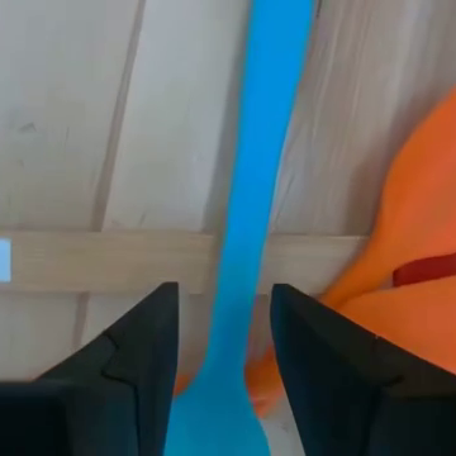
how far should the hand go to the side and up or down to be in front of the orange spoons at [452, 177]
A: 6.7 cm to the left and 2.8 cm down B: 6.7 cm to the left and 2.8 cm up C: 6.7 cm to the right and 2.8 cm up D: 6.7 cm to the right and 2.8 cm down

C

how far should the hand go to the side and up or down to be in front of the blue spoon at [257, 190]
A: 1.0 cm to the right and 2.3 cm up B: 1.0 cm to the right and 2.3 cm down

A

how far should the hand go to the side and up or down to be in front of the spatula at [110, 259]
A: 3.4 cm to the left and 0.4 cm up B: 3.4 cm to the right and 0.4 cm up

A

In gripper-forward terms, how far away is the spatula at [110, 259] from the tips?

1.7 cm.

